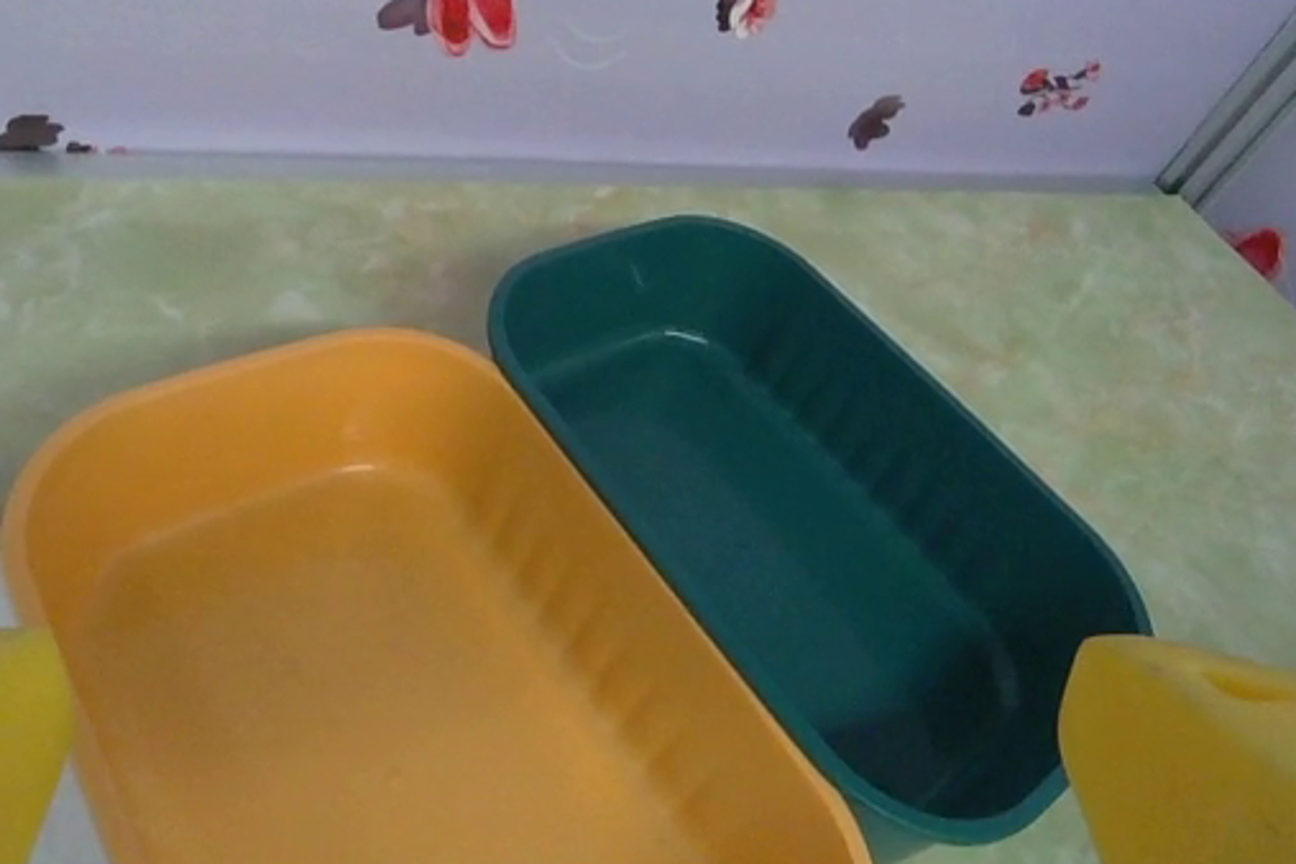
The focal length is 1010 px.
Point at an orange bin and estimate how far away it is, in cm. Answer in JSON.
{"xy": [389, 681], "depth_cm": 32.1}
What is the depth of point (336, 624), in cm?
32.9
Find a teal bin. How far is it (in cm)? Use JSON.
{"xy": [885, 571], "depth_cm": 40.6}
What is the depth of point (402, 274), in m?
0.462
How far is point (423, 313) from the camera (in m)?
0.448
